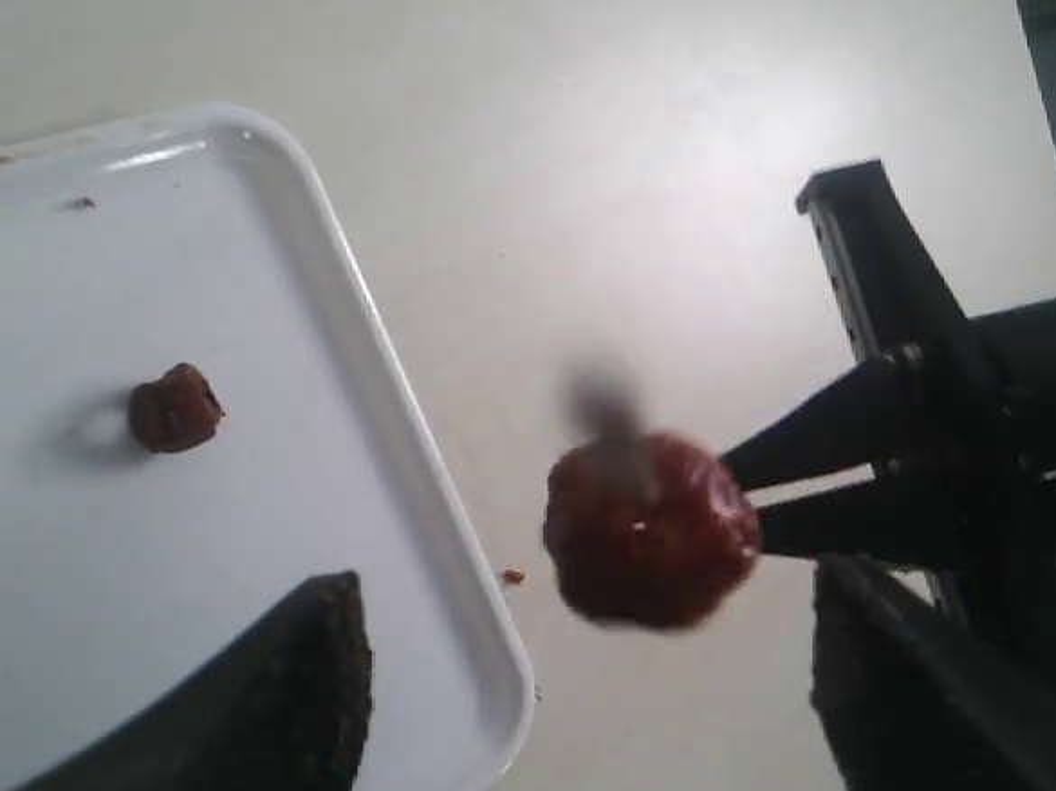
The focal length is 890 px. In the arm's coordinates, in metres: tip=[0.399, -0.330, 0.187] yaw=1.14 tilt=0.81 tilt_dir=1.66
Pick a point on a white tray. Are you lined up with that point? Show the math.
White tray: at (210, 260)
Where the gripper would land if it went straight down: (126, 502)
Gap right in the picture ~ 0.025 m
Gap up in the picture ~ 0.075 m
Picture right, in the arm's axes = (cos(yaw), sin(yaw)) = (cos(1.14), sin(1.14)) = (0.418, 0.909)
Picture up, in the arm's axes = (-sin(yaw), cos(yaw)) = (-0.909, 0.418)
Move = gap right * picture right + gap up * picture up = 0.025 * (0.418, 0.909) + 0.075 * (-0.909, 0.418) = (-0.058, 0.054) m
Target = tip + move = (0.399, -0.330) + (-0.058, 0.054) = (0.341, -0.276) m
Length of the move = sqrt((-0.058)**2 + 0.054**2) = 0.079 m
Lined up (within 0.02 m)? 0.079 >= 0.02, so no
